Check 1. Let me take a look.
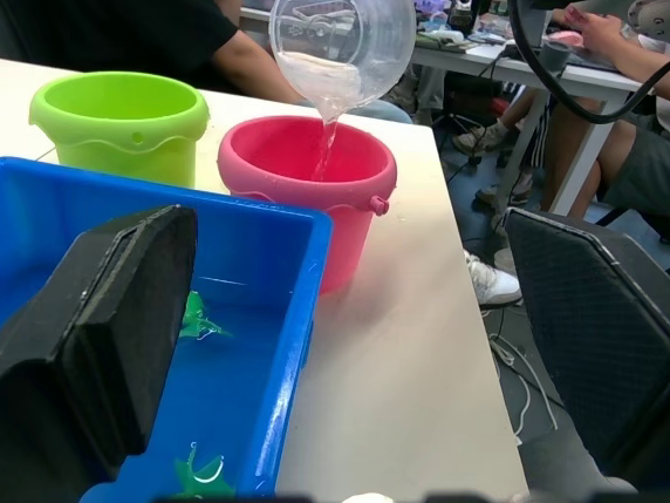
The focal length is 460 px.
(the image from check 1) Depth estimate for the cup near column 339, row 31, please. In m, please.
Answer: 0.296 metres
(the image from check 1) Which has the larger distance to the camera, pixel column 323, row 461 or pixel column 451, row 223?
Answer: pixel column 451, row 223
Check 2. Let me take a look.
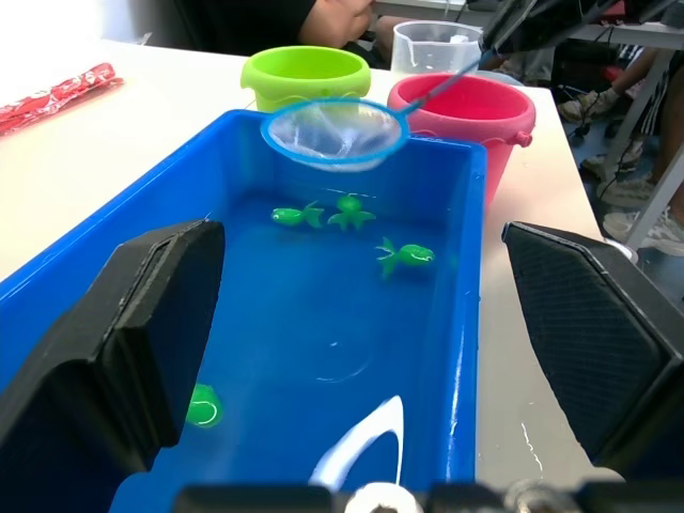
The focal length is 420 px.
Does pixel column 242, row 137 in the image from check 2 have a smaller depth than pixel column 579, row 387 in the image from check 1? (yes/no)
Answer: no
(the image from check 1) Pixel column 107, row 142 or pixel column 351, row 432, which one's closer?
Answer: pixel column 351, row 432
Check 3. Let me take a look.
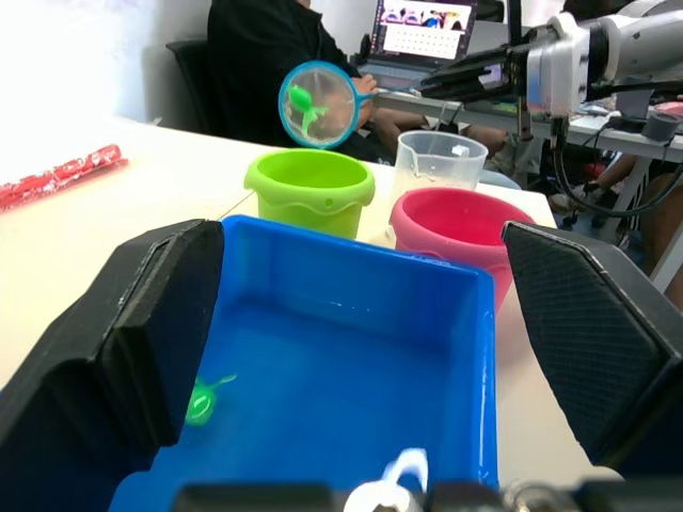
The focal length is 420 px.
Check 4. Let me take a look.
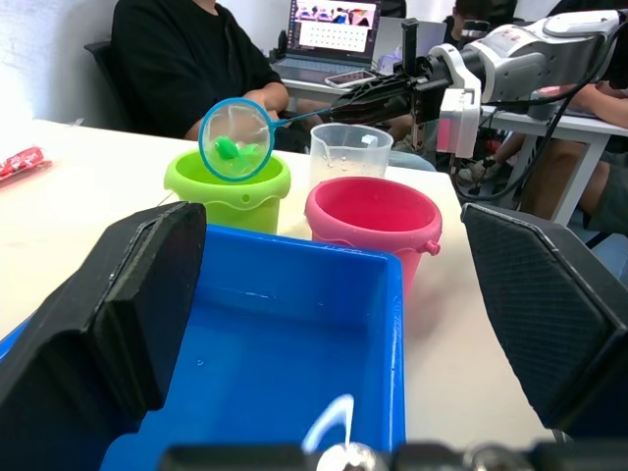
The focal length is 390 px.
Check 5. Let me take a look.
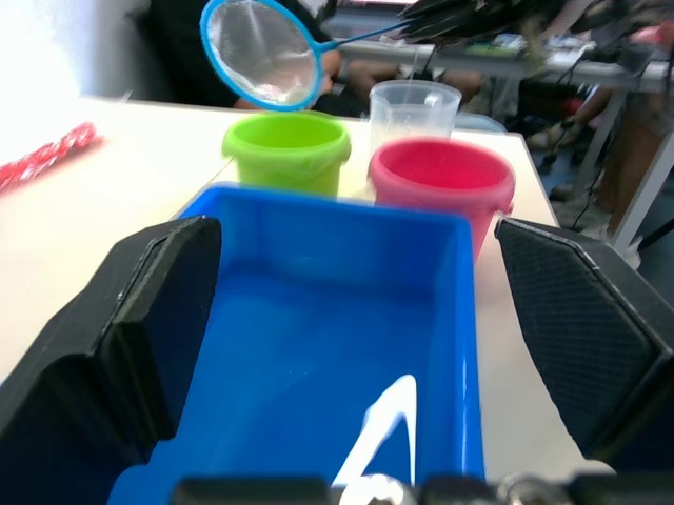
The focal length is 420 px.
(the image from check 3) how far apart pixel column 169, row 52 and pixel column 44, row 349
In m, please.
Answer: 1.238 metres
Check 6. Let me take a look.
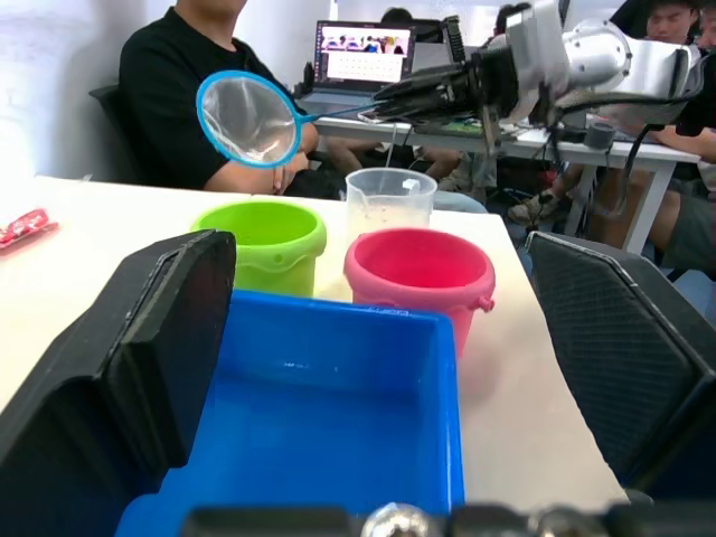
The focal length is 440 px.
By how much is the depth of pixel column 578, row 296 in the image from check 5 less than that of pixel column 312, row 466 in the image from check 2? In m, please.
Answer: 0.112 metres
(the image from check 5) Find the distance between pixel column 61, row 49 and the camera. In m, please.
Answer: 0.766 metres
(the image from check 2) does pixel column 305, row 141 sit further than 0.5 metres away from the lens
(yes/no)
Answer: no
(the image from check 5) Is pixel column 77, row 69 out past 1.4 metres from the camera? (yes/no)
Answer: no
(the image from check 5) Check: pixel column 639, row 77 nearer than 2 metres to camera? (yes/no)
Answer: yes
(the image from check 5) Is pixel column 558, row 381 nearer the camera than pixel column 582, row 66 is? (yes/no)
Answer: yes
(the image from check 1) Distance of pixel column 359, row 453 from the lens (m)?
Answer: 0.232 metres
